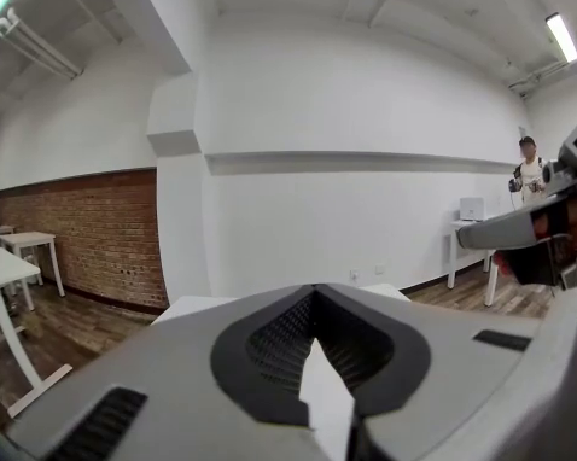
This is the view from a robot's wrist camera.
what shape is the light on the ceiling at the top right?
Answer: a long, thin bar
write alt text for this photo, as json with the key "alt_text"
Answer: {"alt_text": "wide-angle view over a grey gripper in a white-walled room, with white tables, a brick section on the left and a person in a cap on the right"}
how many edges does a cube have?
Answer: a cube has 12 edges.
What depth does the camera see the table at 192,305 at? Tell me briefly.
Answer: Approximately 588 millimeters.
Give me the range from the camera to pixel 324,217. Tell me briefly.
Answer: It's 1462 millimeters away.
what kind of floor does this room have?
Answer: dark wood-look planks
